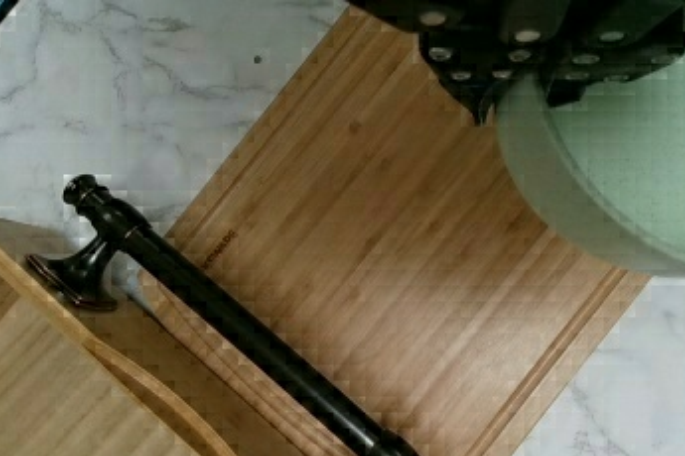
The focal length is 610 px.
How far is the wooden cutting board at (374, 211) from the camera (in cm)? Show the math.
Real size ~ 30.2 cm
Edges: (264, 116), (569, 379)
Size in pixels = sqrt((569 - 264)**2 + (379 - 116)**2) = 403 px
Distance from the camera = focal length * real size / size in pixels = 610 * 30.2 / 403 = 45.7 cm
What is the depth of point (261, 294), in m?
0.457
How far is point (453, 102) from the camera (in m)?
0.462
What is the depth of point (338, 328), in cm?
45.0
